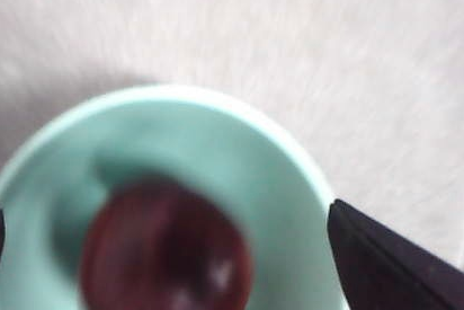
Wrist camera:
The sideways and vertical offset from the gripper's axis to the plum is 0.1 centimeters to the left and 3.4 centimeters down.
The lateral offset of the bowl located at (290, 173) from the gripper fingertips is 4.0 centimeters to the right.
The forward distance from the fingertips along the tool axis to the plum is 2.3 centimeters.
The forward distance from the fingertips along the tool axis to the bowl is 4.8 centimeters.
